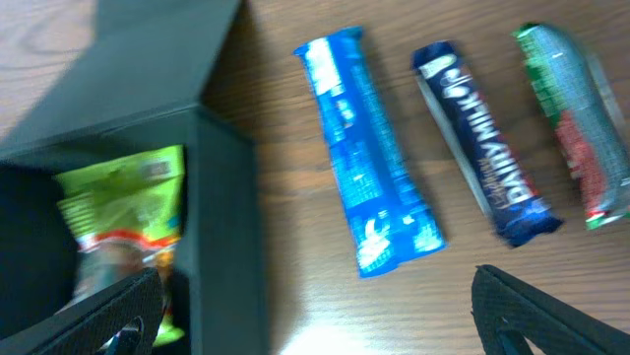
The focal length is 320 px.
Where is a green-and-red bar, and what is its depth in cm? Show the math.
Position in the image: (577, 124)
Opposite edges: (546, 24), (621, 217)
Size in the image = √((621 - 546)² + (217 - 24)²) = 207 px
Physical size ≈ 12.4 cm
Depth = focal length · physical size / size in the image = 320 · 12.4 / 207 = 19.2 cm
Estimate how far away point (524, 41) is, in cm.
21.0
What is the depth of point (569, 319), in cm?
6.2
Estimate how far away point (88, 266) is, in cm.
28.3
